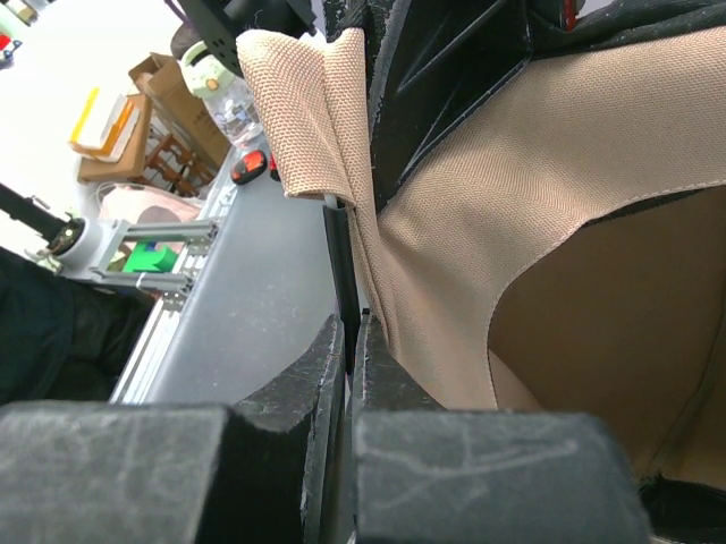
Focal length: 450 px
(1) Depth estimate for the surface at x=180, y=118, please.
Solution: roughly 77.3 in
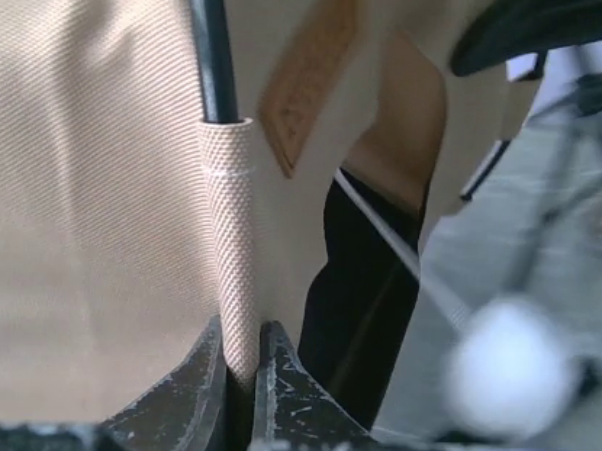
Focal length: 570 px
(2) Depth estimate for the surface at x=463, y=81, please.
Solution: roughly 10.4 in
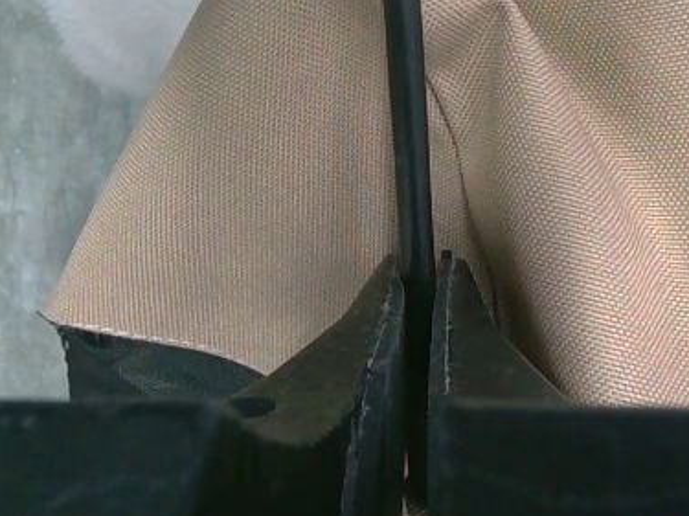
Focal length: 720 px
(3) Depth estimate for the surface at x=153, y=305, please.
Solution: roughly 6.0 in
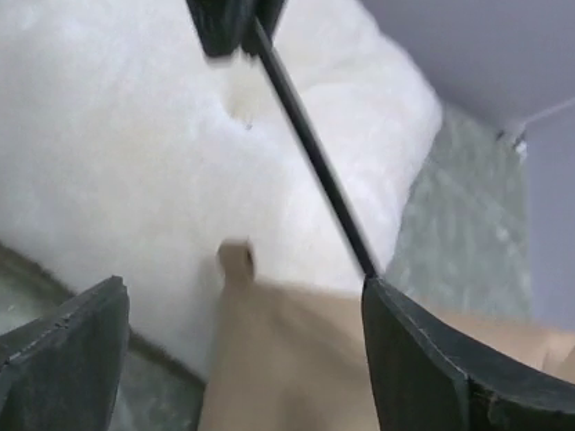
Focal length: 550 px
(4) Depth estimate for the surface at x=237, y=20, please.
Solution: roughly 6.5 in
